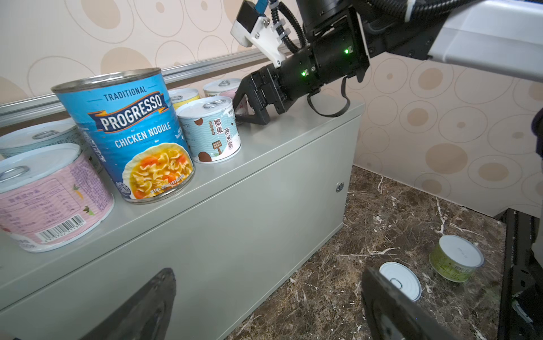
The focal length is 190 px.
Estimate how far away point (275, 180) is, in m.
0.299
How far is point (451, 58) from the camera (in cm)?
20.0
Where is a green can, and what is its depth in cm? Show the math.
Location: (455, 257)
Opposite edges: (444, 277), (468, 240)
Size in the image = sqrt((468 - 444)^2 + (277 - 240)^2) = 44 px
True size: about 9.6 cm
Depth = focal length * true size / size in the image = 190 * 9.6 / 44 = 41.5 cm
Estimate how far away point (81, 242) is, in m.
0.172
